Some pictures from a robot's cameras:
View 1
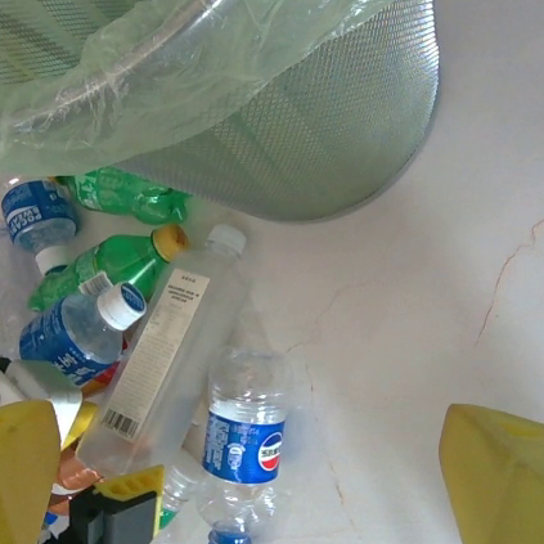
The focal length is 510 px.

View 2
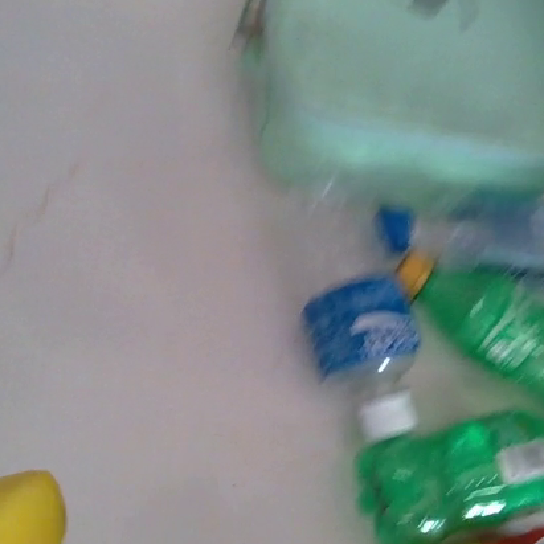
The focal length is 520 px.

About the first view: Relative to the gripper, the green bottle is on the left.
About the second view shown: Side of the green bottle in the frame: right.
